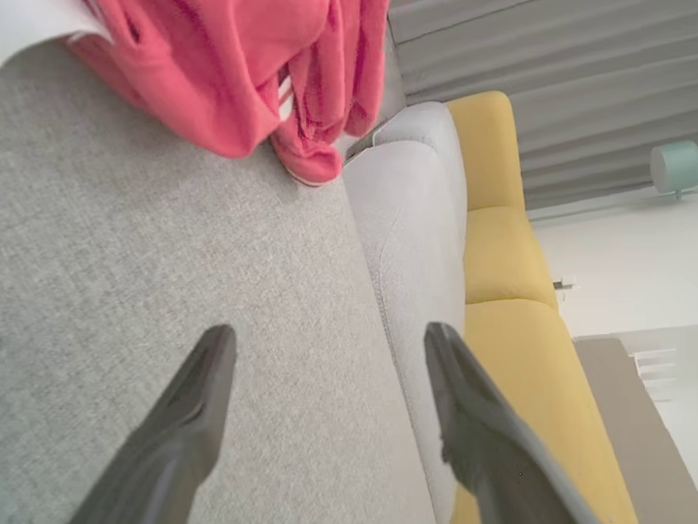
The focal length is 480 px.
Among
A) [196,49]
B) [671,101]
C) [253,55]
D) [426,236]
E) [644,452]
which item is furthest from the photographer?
[671,101]

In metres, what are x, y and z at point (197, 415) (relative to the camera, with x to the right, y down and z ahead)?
(-0.025, 0.026, 0.078)

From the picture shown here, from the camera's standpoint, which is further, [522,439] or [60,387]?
[60,387]

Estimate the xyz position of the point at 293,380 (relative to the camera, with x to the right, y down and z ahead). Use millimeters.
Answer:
(-27, 57, 224)

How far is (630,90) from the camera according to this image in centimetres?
329.4

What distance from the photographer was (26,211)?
0.117 metres

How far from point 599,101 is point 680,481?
2.810 metres

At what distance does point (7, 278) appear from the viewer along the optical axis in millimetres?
109

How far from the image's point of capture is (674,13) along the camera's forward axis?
10.157ft

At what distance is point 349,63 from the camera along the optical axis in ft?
0.743

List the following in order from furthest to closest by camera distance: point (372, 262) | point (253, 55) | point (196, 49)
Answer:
point (372, 262), point (253, 55), point (196, 49)

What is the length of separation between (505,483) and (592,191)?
12.958 feet

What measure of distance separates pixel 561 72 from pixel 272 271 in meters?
3.649

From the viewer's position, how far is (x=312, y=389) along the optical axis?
0.799 feet

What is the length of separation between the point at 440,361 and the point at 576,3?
3.769 m

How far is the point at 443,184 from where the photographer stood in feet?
4.688

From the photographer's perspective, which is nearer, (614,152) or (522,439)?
(522,439)

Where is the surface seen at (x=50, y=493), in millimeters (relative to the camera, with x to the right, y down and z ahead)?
(-74, 57, 109)

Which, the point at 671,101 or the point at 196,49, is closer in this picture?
the point at 196,49

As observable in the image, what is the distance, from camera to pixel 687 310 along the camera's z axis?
6.361ft

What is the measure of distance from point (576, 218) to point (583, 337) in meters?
1.557

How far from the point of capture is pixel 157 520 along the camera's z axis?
0.201 ft
